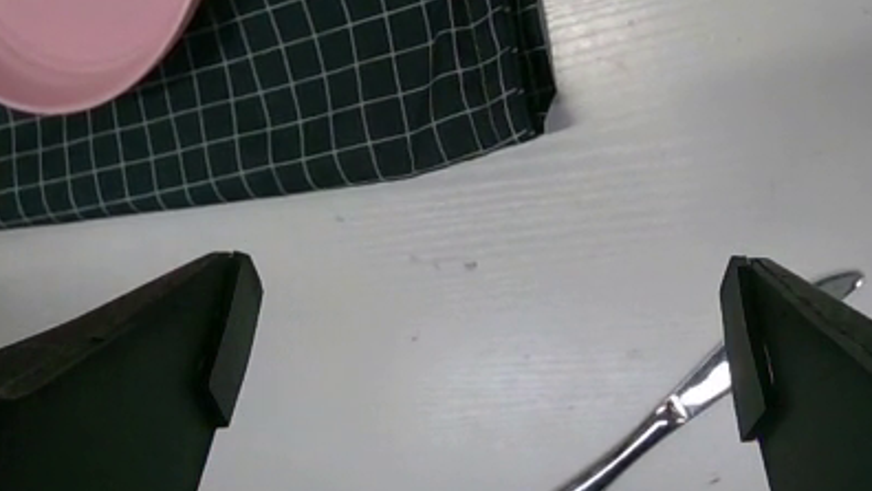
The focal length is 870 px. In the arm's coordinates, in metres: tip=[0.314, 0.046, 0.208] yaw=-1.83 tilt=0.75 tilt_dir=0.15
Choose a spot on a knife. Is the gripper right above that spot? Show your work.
Knife: at (677, 412)
Where the gripper would land: (685, 122)
Error right in the picture ≈ 0.001 m
Error up in the picture ≈ -0.119 m
Picture right, in the arm's axes = (cos(yaw), sin(yaw)) = (cos(-1.83), sin(-1.83)) = (-0.256, -0.967)
Picture up, in the arm's axes = (-sin(yaw), cos(yaw)) = (0.967, -0.256)
Move = error right · picture right + error up · picture up = 0.001 · (-0.256, -0.967) + (-0.119) · (0.967, -0.256) = (-0.115, 0.029) m
New position = tip + move = (0.314, 0.046) + (-0.115, 0.029) = (0.199, 0.075) m
Length of the move = √((-0.115)² + 0.029²) = 0.119 m
Lined up (within 0.02 m)? 0.119 ≥ 0.02, so no
